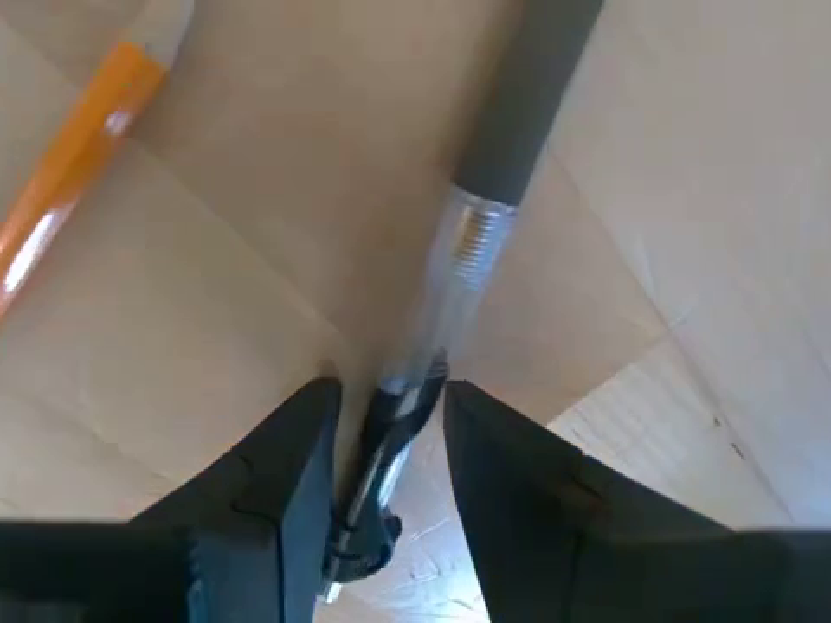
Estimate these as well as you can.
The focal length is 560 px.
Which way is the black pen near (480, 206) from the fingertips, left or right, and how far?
0.4in right
